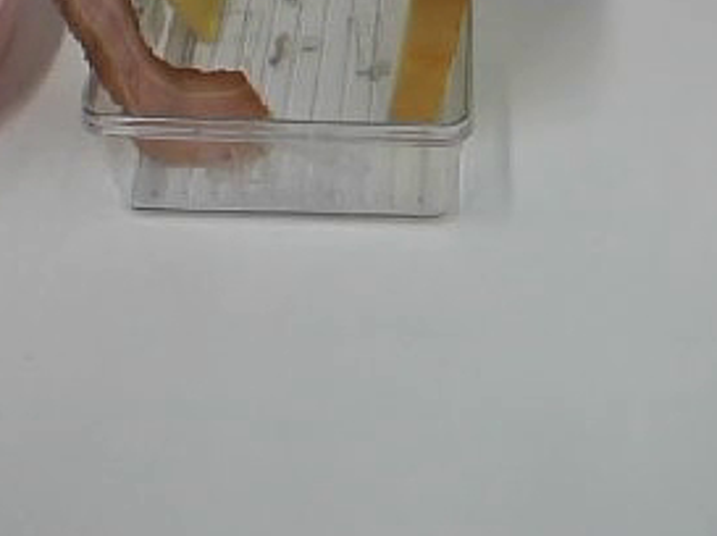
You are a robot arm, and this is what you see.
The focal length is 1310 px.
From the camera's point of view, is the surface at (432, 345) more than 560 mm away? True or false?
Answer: false
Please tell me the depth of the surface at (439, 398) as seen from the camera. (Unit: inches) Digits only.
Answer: 16.7
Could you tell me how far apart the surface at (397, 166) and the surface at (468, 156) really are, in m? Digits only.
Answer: 0.045
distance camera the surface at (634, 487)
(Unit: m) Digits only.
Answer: 0.398
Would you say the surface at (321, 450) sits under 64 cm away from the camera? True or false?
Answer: true
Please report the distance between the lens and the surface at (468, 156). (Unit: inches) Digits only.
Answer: 19.5
